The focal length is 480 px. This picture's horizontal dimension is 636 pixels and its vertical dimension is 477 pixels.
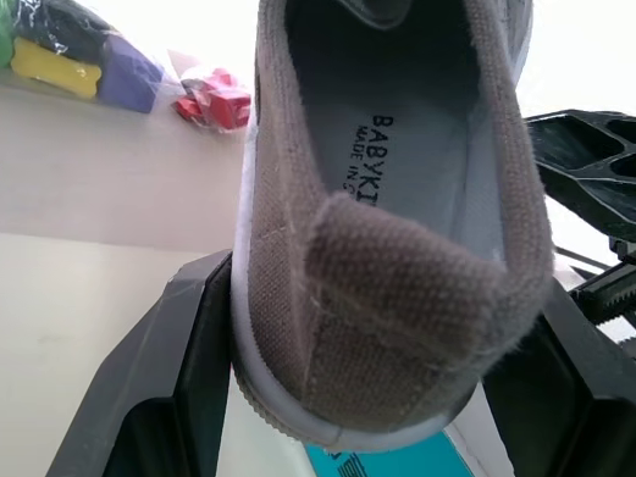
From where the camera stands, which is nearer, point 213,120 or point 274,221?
point 274,221

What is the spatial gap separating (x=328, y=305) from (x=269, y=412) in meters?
0.029

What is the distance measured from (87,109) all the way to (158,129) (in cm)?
6.3

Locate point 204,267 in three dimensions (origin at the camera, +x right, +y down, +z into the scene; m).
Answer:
(-0.021, 0.005, 0.089)

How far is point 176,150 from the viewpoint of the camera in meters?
0.444

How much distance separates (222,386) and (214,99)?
42.9 cm

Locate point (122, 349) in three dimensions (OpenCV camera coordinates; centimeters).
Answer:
(-2.8, 1.6, 6.9)

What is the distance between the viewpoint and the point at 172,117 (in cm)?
48.6

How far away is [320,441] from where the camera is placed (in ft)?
0.237

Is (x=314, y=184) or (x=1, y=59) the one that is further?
(x=1, y=59)

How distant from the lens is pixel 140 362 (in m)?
0.066

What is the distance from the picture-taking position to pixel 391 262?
5.5 centimetres

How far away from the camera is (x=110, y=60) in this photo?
414mm

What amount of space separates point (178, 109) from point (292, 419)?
18.54 inches

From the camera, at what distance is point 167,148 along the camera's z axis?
1.446 ft

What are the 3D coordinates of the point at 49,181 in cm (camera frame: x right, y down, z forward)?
(-18.7, -4.0, 33.1)

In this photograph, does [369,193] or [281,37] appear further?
[369,193]

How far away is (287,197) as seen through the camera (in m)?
0.063

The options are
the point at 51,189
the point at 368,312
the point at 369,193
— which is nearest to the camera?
the point at 368,312

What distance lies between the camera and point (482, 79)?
0.075 m

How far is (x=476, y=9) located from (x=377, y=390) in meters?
0.061

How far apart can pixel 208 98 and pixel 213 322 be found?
0.436 metres

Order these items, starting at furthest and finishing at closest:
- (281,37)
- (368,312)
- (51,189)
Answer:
1. (51,189)
2. (281,37)
3. (368,312)
